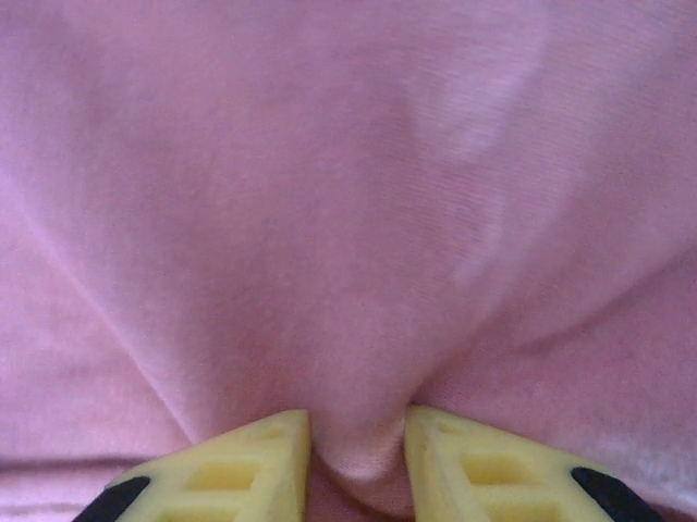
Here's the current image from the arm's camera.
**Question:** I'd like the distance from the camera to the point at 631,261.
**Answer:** 0.077 m

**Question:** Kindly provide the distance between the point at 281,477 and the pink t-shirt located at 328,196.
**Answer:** 0.048 m

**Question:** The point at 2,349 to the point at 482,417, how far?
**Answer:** 0.109 m

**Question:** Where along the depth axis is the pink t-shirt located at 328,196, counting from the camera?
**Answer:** 0.079 m

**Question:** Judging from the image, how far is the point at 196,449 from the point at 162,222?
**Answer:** 0.044 m

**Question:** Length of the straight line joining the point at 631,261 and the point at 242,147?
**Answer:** 0.075 m

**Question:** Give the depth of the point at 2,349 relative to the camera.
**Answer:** 0.098 m

